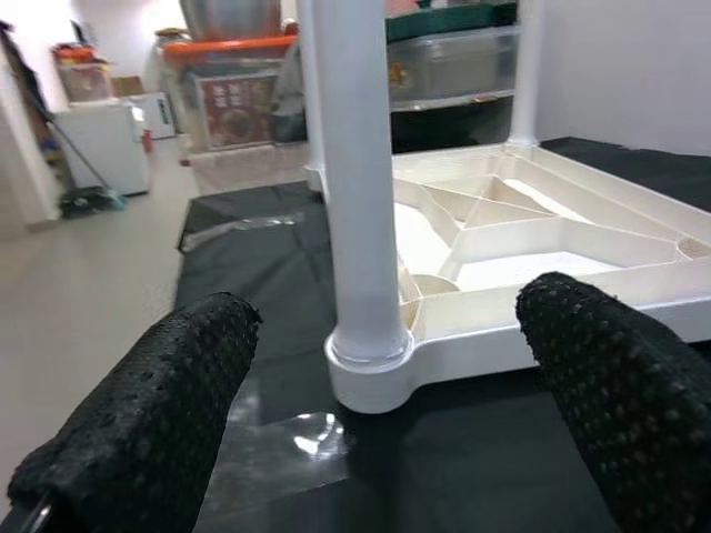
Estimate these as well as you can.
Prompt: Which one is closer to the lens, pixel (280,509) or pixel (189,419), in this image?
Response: Should be pixel (189,419).

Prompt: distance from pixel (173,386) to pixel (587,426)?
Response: Looks like 6.8 centimetres.

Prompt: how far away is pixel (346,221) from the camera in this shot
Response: 20.9 centimetres or so.

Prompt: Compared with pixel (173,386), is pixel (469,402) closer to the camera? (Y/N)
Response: N

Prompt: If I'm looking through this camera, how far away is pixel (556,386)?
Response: Its depth is about 8.9 centimetres.

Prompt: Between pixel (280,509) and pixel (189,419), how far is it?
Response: It's about 18.9 centimetres.

